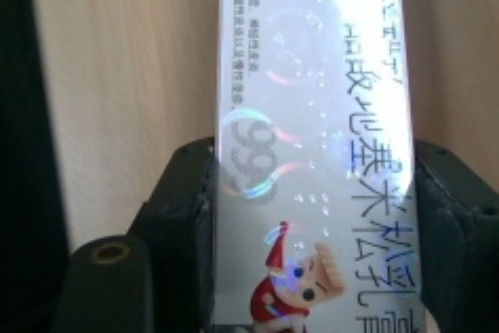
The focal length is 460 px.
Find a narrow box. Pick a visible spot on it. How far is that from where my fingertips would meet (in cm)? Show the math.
Where the fingertips would meet: pixel (307, 173), depth ≈ 11.2 cm
Narrow box: pixel (314, 169), depth ≈ 8.7 cm
Ahead = object depth - fingertip depth = 8.7 - 11.2 = -2.5 cm
Right of the fingertips ≈ 0.0 cm
Down from the fingertips ≈ -0.2 cm
Straight-line distance = sqrt(ahead^2 + right^2 + down^2) = sqrt((-2.5)^2 + 0.0^2 + (-0.2)^2) = 2.5 cm
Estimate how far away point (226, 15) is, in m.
0.096
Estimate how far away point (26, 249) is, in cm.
20.5
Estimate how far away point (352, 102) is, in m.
0.091
